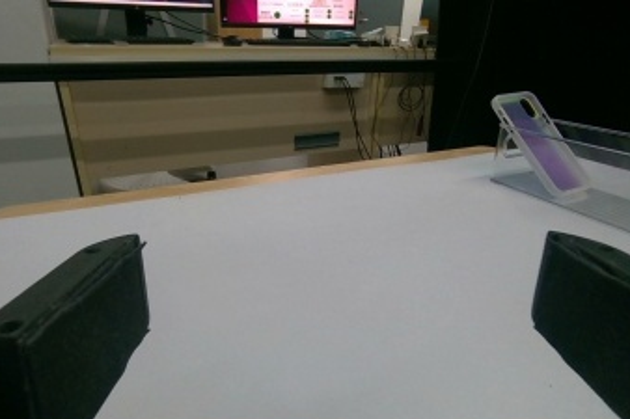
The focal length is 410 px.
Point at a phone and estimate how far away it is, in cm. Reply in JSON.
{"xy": [524, 120], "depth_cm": 49.7}
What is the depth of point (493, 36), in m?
1.310
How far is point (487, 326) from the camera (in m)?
0.257
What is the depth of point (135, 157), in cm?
142.7
